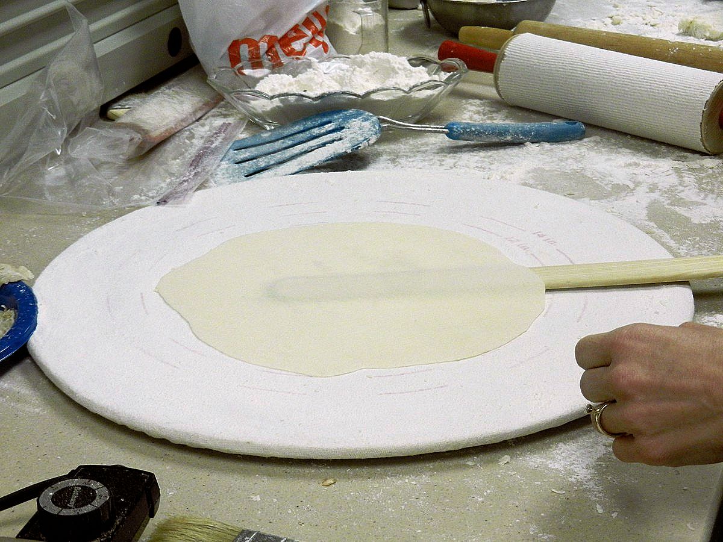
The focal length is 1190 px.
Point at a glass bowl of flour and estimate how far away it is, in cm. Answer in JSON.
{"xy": [340, 87], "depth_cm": 125.5}
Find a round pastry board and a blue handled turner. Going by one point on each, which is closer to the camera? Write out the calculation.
Round pastry board: at (347, 408), depth ≈ 82.8 cm
Blue handled turner: at (360, 135), depth ≈ 116.4 cm
Compare the depths: 82.8 < 116.4
Answer: round pastry board
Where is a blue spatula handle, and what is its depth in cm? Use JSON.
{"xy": [516, 132], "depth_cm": 119.8}
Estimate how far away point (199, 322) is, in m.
0.903
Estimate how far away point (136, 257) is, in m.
0.991
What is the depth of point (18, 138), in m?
1.141
